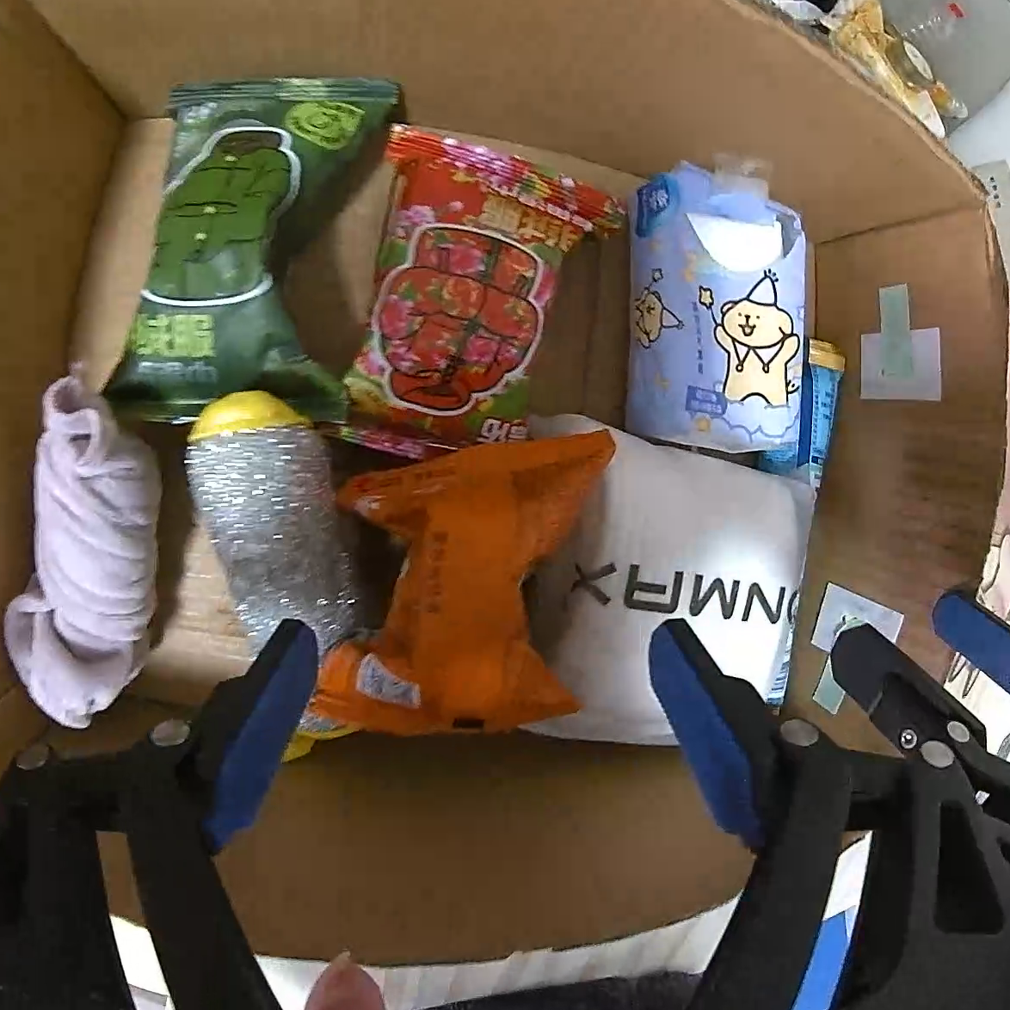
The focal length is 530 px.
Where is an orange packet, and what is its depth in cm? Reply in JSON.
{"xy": [454, 659], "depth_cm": 12.3}
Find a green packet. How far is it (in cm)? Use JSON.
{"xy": [258, 155], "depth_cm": 11.9}
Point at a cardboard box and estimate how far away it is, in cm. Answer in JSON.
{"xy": [583, 50], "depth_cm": 11.4}
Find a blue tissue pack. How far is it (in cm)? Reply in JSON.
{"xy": [717, 302], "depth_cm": 16.6}
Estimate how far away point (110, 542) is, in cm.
12.5
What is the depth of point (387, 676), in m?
0.12
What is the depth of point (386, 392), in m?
0.15
